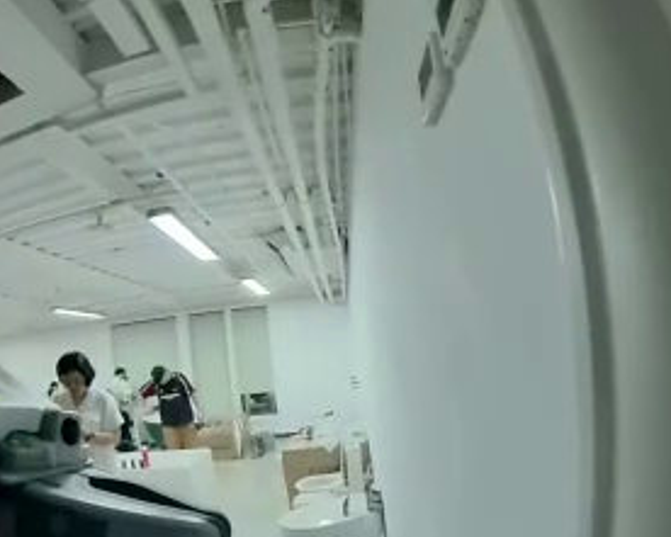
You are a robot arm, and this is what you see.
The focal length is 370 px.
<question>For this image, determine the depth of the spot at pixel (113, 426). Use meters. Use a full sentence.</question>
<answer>The z-distance from the camera to the spot at pixel (113, 426) is 2.10 m.</answer>
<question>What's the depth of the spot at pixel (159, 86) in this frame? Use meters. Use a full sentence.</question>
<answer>The camera's distance to the spot at pixel (159, 86) comes out to 1.55 m.</answer>
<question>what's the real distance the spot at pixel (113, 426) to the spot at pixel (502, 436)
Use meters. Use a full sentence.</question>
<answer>The distance from the spot at pixel (113, 426) to the spot at pixel (502, 436) is 2.58 m.</answer>
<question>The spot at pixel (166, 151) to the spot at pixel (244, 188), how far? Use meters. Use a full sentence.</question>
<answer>The segment joining the spot at pixel (166, 151) and the spot at pixel (244, 188) has a length of 0.68 m.</answer>
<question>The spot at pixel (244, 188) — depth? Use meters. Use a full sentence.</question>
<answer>Relative to the camera, the spot at pixel (244, 188) sits at a depth of 2.84 m.</answer>
